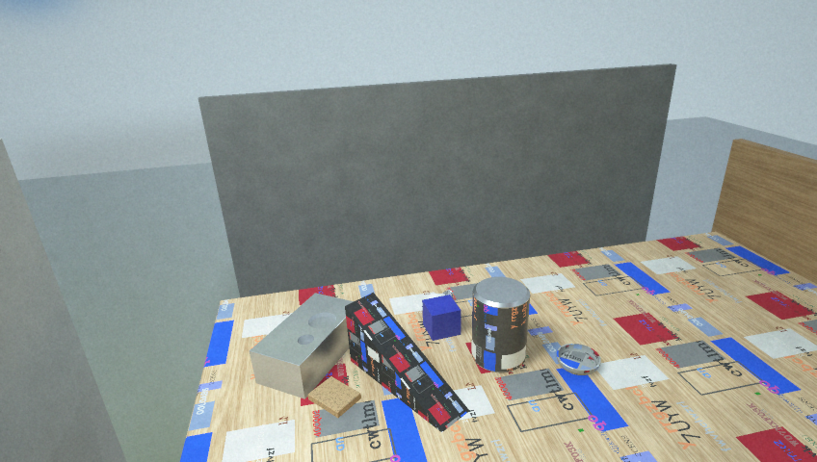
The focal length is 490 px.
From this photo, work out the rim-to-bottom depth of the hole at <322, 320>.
0.7 centimeters
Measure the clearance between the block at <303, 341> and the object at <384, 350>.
1.7 centimeters
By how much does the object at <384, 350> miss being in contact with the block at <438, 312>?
6.4 centimeters
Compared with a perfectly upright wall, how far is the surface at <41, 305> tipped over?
0 deg
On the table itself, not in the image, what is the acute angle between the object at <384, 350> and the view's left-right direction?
48 deg
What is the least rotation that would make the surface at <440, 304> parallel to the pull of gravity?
90 deg
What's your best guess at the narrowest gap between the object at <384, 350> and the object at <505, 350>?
6.7 centimeters
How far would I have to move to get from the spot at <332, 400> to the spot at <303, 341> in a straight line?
9.6 centimeters
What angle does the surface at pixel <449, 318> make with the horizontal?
89 deg
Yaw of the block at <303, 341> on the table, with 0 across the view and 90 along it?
66 deg
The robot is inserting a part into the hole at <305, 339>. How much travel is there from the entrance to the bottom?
1.2 centimeters
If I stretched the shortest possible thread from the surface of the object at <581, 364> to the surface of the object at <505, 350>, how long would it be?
4.1 centimeters
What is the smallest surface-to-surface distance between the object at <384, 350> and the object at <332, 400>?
3.4 centimeters
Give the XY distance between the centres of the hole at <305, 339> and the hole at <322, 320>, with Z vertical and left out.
4.6 centimeters
